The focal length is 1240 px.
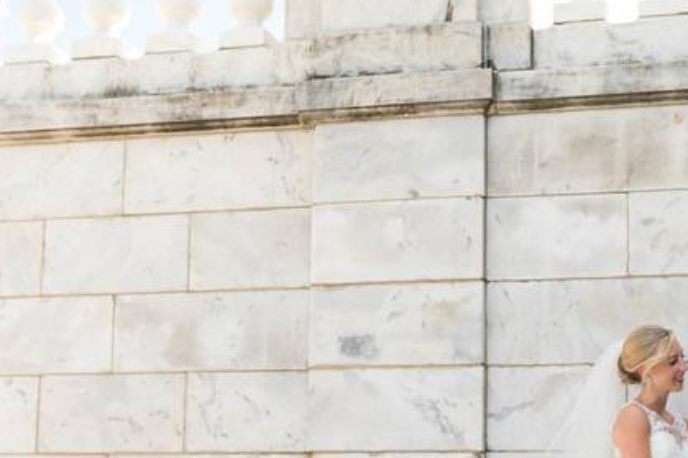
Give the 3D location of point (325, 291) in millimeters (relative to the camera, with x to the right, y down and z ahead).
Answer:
(-89, 320, 6358)

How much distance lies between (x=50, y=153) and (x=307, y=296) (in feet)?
5.68

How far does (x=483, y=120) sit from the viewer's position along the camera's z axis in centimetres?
628

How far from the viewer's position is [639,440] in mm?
5381

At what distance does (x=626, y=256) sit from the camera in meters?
6.02

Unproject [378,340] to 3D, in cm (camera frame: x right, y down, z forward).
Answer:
(17, 56, 623)

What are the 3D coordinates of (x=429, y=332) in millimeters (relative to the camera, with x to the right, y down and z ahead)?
(426, 516, 6161)

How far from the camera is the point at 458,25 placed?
6385 millimetres

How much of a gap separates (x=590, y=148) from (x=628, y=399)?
127 cm

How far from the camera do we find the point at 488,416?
6.07 meters

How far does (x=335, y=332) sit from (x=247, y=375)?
581 millimetres

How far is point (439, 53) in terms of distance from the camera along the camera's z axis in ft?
21.0

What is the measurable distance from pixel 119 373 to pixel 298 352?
1.01 meters

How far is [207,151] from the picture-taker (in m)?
6.81

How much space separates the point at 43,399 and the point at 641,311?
3.24 m

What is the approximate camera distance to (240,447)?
6487 mm

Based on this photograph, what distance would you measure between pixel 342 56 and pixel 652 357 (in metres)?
2.29

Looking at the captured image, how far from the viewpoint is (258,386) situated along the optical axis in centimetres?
652
